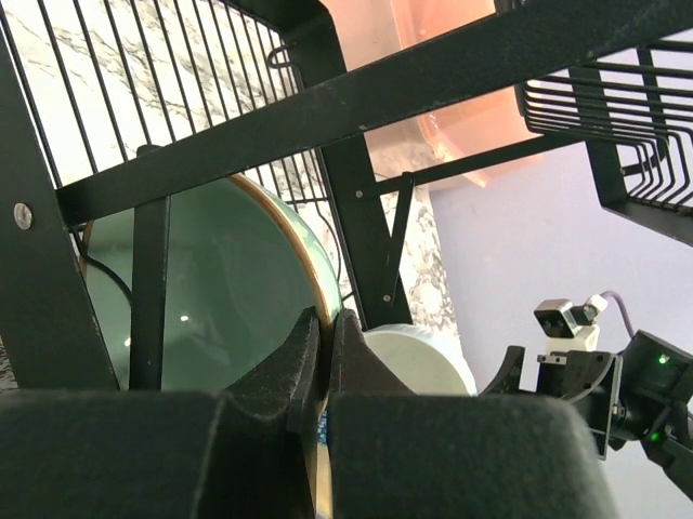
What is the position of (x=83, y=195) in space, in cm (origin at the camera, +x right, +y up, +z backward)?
(-7.7, 2.0, -12.2)

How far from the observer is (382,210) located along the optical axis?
0.373 metres

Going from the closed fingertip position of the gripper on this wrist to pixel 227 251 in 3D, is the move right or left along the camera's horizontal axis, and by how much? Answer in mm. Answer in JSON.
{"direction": "left", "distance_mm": 44}

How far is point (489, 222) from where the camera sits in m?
0.830

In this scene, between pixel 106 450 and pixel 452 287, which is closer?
pixel 106 450

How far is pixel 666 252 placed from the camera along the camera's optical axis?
2.321ft

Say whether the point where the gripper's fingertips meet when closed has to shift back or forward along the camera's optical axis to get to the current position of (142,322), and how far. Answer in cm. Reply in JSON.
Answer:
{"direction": "back", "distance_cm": 2.3}

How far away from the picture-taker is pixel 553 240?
0.783 metres

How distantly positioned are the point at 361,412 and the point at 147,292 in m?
0.108

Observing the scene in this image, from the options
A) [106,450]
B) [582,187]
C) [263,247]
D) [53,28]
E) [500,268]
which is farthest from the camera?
[500,268]

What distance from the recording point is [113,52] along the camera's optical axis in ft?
0.773

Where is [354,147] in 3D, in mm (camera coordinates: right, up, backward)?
(4, 103, -373)

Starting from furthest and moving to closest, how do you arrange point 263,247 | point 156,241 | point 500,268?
point 500,268
point 263,247
point 156,241

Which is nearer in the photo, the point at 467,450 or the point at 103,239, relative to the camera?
the point at 467,450

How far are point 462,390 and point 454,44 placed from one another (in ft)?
0.856

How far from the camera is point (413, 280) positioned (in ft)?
2.100

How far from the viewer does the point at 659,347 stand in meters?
0.461

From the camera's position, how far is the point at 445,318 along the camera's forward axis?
76.8cm

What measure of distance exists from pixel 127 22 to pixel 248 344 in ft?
0.682

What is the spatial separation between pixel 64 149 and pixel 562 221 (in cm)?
77.9

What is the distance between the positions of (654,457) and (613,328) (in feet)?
1.104

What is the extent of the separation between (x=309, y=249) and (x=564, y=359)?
43.7 cm

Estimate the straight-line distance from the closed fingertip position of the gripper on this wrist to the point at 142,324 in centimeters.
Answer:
6.0

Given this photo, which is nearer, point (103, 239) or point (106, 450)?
point (106, 450)

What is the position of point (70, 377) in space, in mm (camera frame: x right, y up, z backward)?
(-89, -36, -134)

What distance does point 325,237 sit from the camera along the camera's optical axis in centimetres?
41.6

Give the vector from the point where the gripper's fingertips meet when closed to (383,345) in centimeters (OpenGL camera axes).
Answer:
(3.2, -4.1, -16.7)
